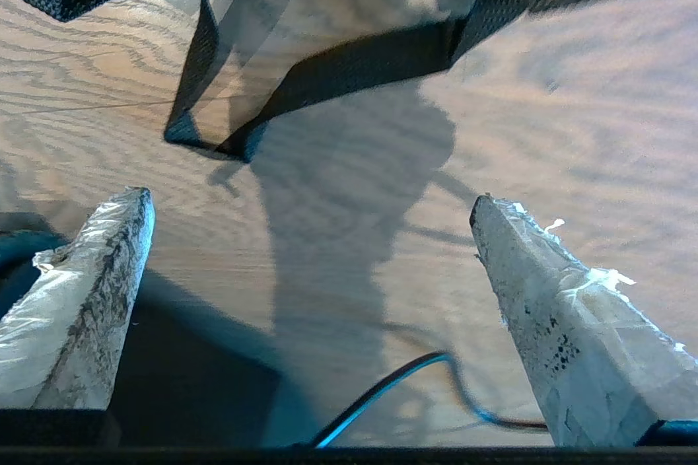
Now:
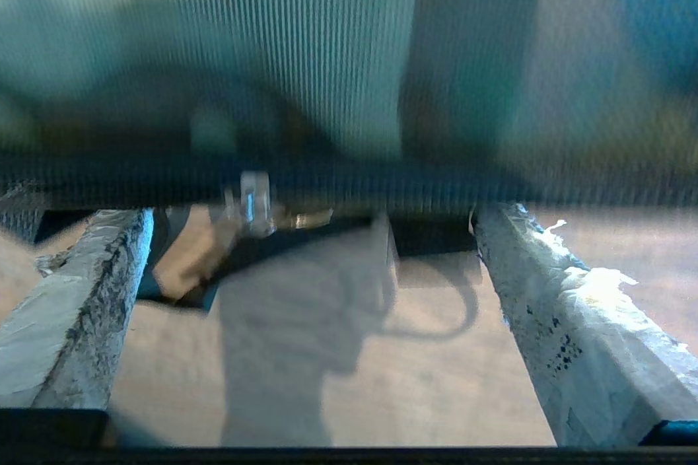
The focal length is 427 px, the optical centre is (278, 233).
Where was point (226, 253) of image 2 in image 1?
[271, 88]
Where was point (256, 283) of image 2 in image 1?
[307, 122]
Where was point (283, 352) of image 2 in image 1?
[339, 203]
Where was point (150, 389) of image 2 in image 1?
[202, 257]
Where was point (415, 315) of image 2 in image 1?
[491, 143]
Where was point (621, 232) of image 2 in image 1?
out of view
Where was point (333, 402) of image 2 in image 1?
[394, 256]
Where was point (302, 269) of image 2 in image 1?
[359, 99]
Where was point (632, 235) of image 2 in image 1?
out of view
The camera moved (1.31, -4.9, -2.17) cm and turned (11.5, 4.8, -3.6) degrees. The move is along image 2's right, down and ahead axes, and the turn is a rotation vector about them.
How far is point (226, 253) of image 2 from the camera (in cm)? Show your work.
In image 1: (271, 88)
Lens distortion: small
With the camera's turn undone = (271, 88) rotated by (-11.5, -4.8, 3.6) degrees = (242, 177)
Parallax in y = 177 - 253 = -76 px
Pixels from centre = 177 - 233 = -56 px
Depth = (focal length * move down - pixels from centre * move ahead) / parallax = (427 * (-4.9) - (-56) * (-2.17)) / (-76) = (-2092.3 - 121.52) / (-76) = -2213.82 / (-76) = 29.1 cm
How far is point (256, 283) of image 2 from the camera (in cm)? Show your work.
In image 1: (307, 122)
Lens distortion: small
With the camera's turn undone = (307, 122) rotated by (-11.5, -4.8, 3.6) degrees = (275, 211)
Parallax in y = 211 - 283 = -72 px
Pixels from centre = 211 - 233 = -22 px
Depth = (focal length * move down - pixels from centre * move ahead) / parallax = (427 * (-4.9) - (-22) * (-2.17)) / (-72) = (-2092.3 - 47.74) / (-72) = -2140.04 / (-72) = 29.7 cm
